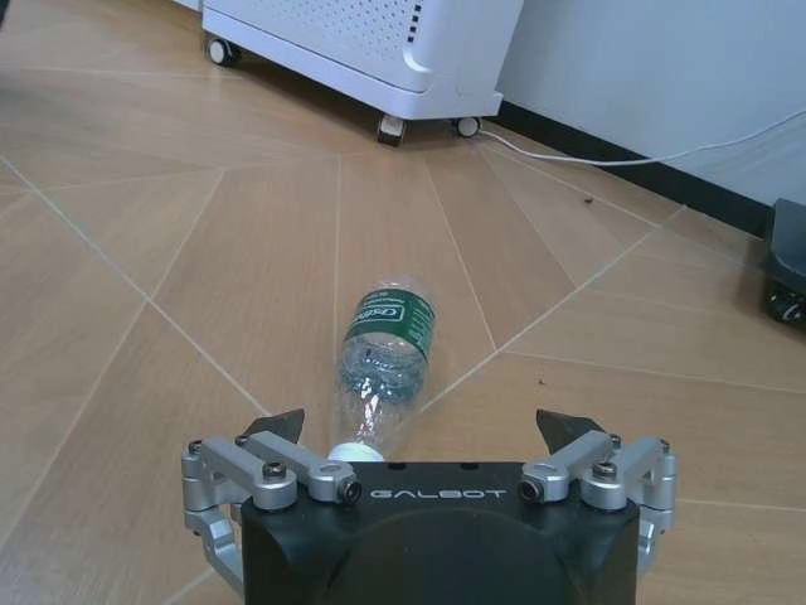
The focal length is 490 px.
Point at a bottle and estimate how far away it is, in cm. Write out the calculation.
Location: (391, 333)
Opposite edges: (337, 363), (425, 377)
Apparent span = sqrt((425 - 337)^2 + (377 - 363)^2) = 89 px
Actual span ≈ 5.6 cm
Depth = focal length * actual span / apparent span = 490 * 5.6 / 89 = 30.8 cm
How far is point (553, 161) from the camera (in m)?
1.050
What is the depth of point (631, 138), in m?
1.053
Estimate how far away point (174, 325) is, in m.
0.358
